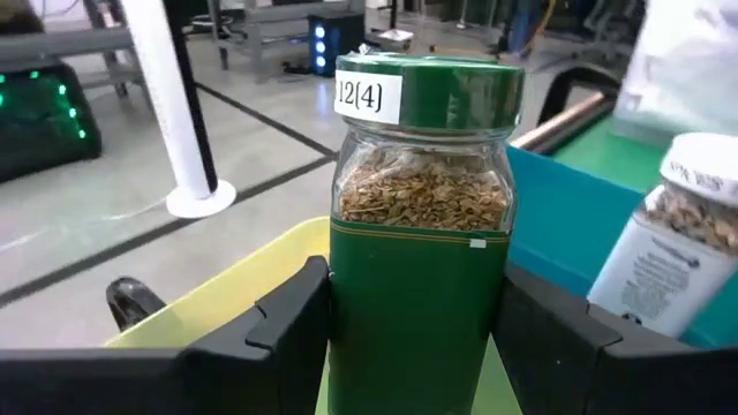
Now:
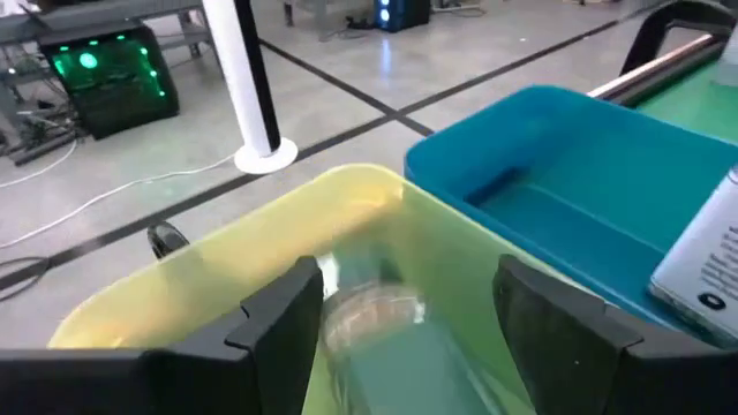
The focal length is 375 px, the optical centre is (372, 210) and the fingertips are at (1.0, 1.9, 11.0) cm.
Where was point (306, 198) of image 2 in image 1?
[273, 255]
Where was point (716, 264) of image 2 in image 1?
[632, 288]
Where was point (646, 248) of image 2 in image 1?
[578, 277]
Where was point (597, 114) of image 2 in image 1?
[522, 163]
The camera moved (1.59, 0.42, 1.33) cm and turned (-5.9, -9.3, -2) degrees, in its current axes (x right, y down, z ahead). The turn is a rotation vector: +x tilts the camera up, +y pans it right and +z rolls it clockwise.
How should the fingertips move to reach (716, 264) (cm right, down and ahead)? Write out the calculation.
Match in image 1: (632, 288)
Lens distortion: small
With the camera's turn undone = (632, 288) rotated by (5.9, 9.3, 2) degrees = (725, 268)
Parallax in x = 725 - 716 = 9 px, too small to triangulate
Depth: about 15.4 cm
Right of the camera: about 14.3 cm
Down from the camera: about 2.2 cm
Offset = (right, down, depth) - fingertips = (14.3, 2.2, 15.4) - (1.0, 1.9, 11.0) = (13.3, 0.3, 4.4) cm
Between the fingers? no
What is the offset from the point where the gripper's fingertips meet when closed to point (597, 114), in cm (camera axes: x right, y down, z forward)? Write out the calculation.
Match in image 1: (522, 163)
Lens distortion: small, but the shift is too small to rely on once the turn is undone
Depth: about 21.0 cm
Right of the camera: about 12.8 cm
Down from the camera: about -5.5 cm
Offset = (right, down, depth) - fingertips = (12.8, -5.5, 21.0) - (1.0, 1.9, 11.0) = (11.8, -7.4, 10.0) cm
Between the fingers? no
